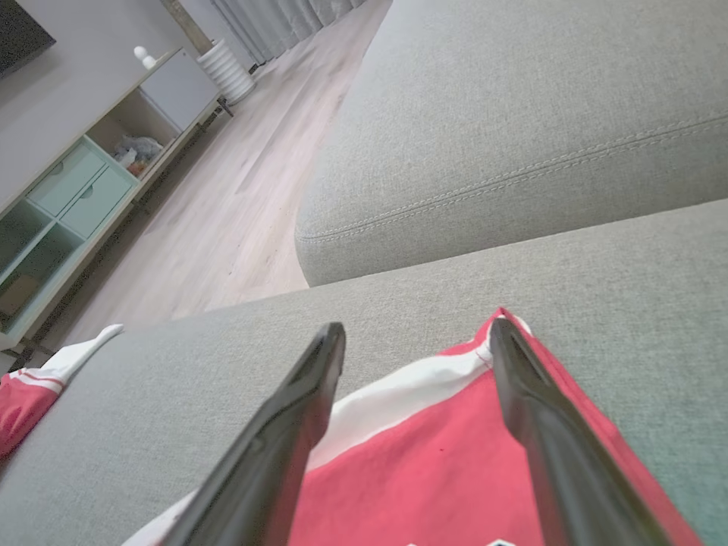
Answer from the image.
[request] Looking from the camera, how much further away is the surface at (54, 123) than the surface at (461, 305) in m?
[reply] 2.08 m.
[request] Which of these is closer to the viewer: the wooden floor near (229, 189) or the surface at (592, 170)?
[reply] The surface at (592, 170).
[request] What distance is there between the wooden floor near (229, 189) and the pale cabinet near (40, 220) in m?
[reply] 0.88 m.
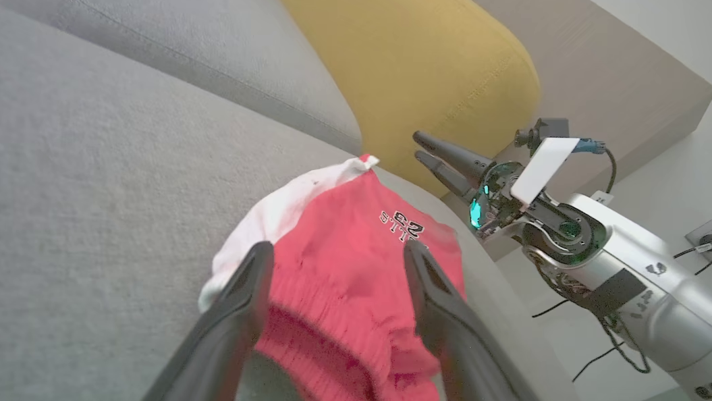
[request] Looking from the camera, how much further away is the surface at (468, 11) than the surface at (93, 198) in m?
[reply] 0.58 m.
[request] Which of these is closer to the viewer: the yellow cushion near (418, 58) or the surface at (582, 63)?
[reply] The yellow cushion near (418, 58).
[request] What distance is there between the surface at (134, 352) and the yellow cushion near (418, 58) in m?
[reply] 0.71 m.
